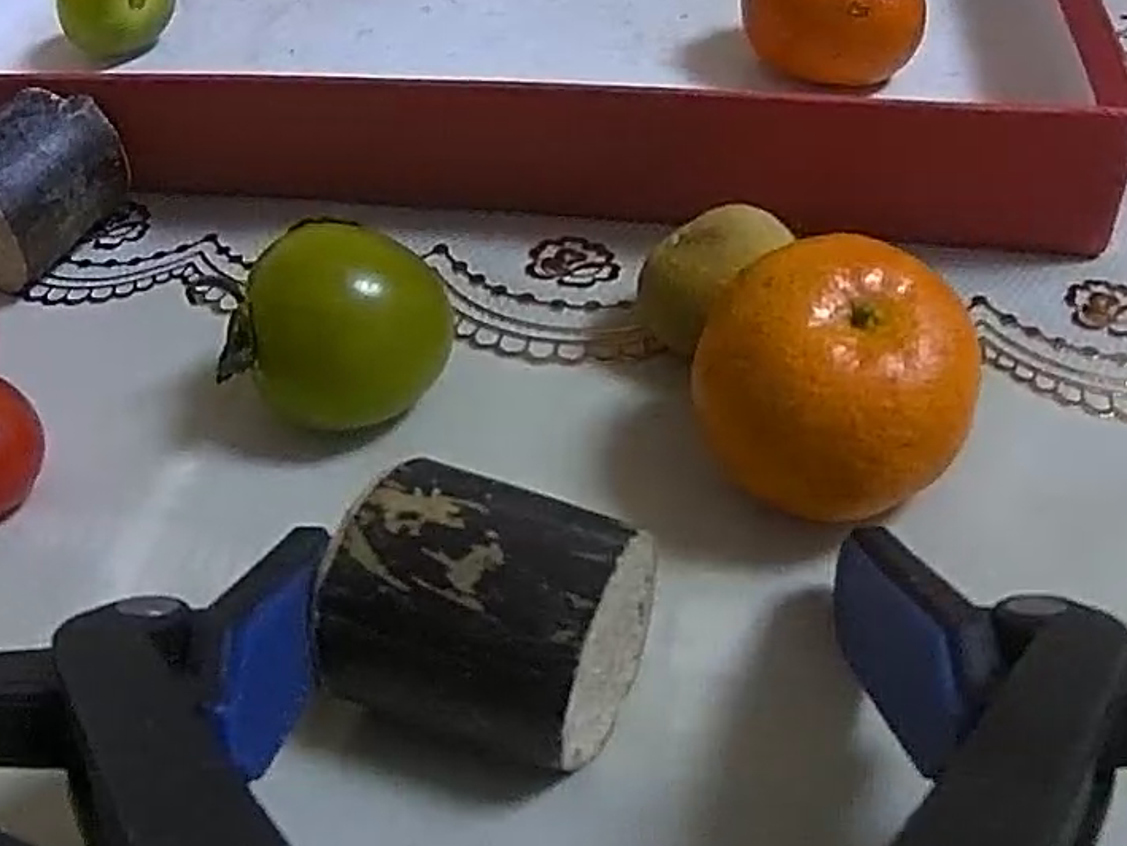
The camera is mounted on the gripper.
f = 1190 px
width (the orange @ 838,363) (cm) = 4.2
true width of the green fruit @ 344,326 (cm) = 3.5
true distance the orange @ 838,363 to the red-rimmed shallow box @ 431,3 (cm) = 21.1
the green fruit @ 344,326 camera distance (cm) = 18.4
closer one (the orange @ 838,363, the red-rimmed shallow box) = orange
